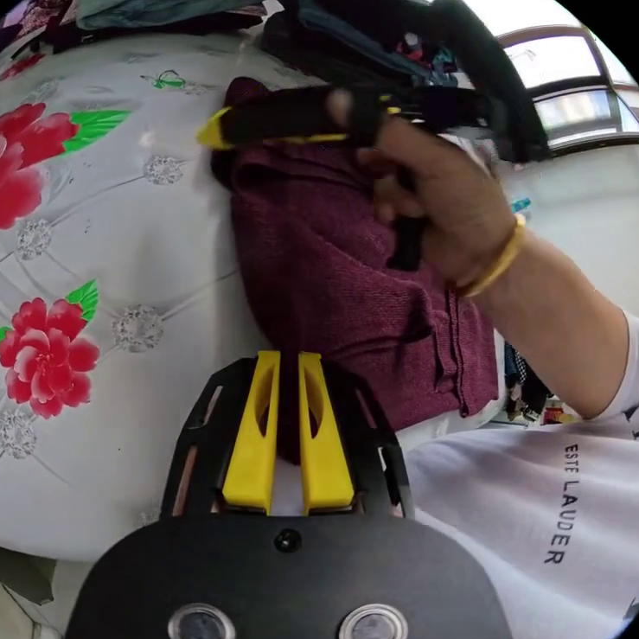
- the spot at pixel (227, 226) z distance from camera: 212 mm.
- nearer to lens (the spot at pixel (495, 389) / the spot at pixel (354, 188)): The spot at pixel (354, 188).
- the spot at pixel (337, 201) distance to camera: 295 mm.
- spatial distance the spot at pixel (227, 226) to the spot at pixel (337, 201): 150 mm.
- the spot at pixel (259, 247) camera depth: 192 mm.
